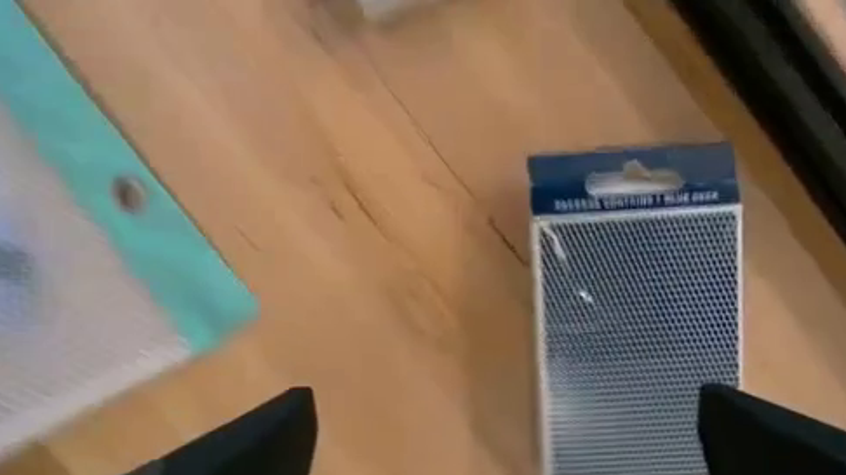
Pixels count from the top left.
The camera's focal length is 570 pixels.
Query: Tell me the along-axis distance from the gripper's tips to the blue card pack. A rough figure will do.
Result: ~0.07 m.
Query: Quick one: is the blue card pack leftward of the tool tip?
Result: Nope.
